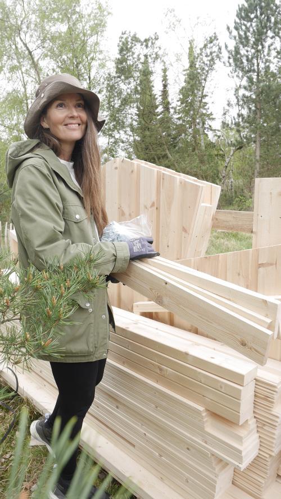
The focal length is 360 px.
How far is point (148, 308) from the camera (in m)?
2.648
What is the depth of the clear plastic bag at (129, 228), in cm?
194.9
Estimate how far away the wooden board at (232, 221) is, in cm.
317.4
